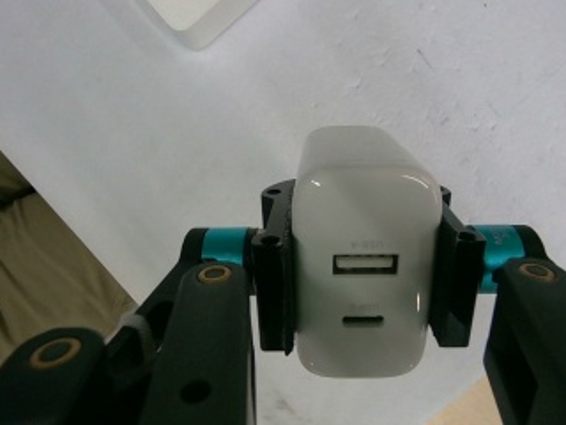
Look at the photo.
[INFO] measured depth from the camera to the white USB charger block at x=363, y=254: 9 cm
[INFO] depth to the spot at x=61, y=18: 25 cm
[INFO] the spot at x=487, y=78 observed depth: 23 cm
